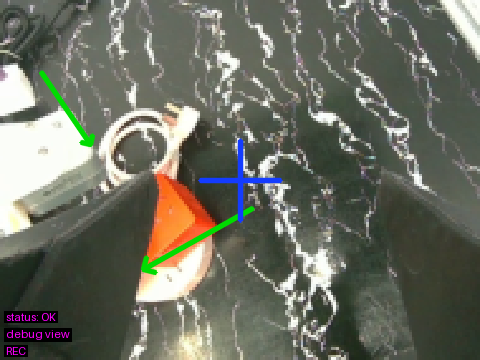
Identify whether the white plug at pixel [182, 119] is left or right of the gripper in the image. left
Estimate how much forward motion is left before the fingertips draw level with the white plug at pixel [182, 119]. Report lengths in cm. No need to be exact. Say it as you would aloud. twenty centimetres
